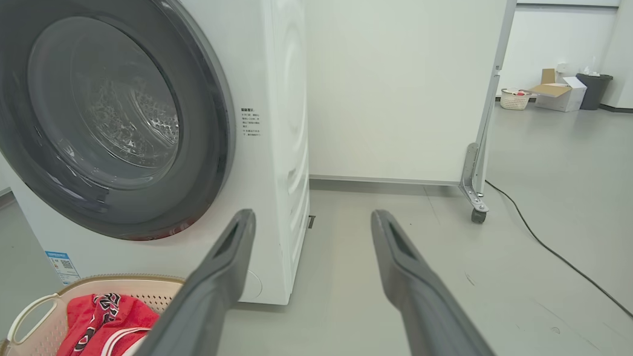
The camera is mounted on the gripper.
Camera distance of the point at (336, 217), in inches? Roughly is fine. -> about 45 inches
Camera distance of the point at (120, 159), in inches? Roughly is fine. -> about 23 inches
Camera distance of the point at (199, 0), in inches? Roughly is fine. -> about 18 inches
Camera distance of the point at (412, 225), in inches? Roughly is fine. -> about 42 inches
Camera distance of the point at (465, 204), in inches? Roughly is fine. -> about 48 inches
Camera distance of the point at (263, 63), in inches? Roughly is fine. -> about 19 inches
